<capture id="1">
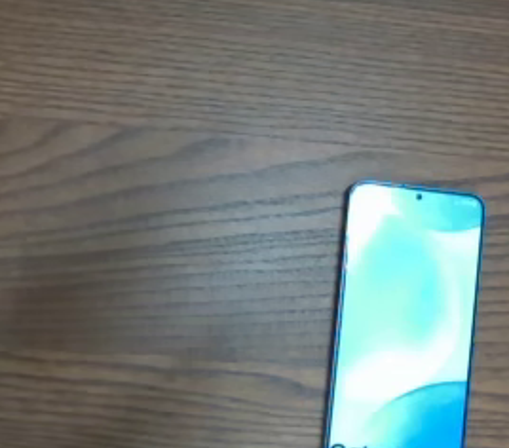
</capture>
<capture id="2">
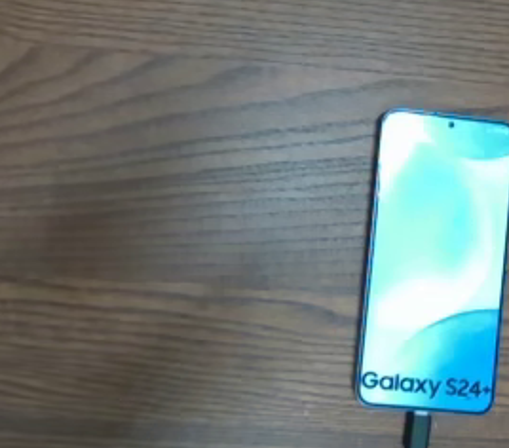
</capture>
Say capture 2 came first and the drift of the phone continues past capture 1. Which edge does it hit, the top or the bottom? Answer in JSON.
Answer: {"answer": "the bottom"}
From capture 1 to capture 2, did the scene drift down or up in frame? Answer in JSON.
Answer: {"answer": "up"}
